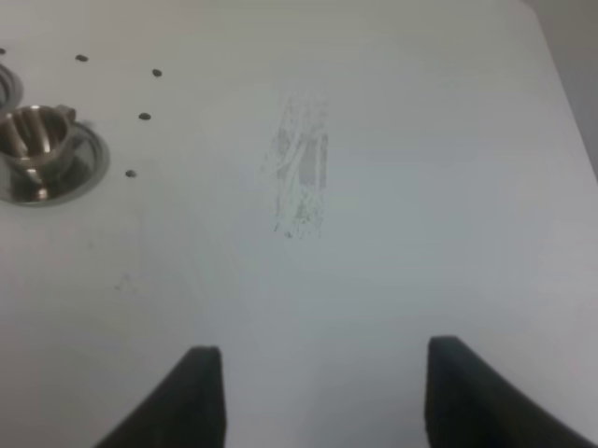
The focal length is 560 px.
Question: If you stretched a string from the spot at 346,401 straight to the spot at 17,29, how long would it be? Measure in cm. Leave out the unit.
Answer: 46.1

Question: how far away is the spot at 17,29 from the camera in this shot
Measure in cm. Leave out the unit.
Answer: 53.9

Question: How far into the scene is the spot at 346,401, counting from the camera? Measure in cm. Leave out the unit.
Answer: 33.5

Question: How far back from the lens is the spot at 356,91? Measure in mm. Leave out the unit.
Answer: 516

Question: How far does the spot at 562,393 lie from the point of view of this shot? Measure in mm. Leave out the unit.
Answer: 348

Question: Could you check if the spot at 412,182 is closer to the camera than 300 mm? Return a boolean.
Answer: False

